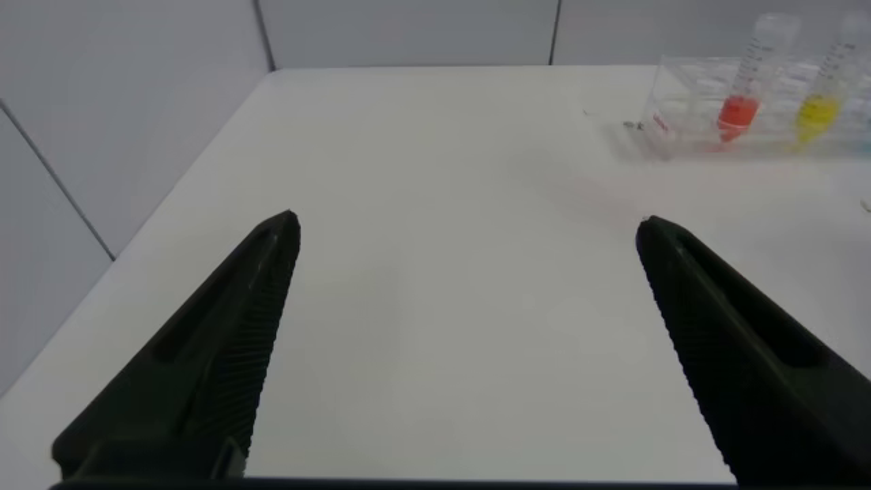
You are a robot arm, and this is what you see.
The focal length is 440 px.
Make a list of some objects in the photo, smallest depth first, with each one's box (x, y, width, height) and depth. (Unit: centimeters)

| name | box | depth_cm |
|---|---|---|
| tube with red liquid | [717, 14, 83, 129] | 36.1 |
| tube with yellow liquid | [796, 12, 75, 136] | 39.9 |

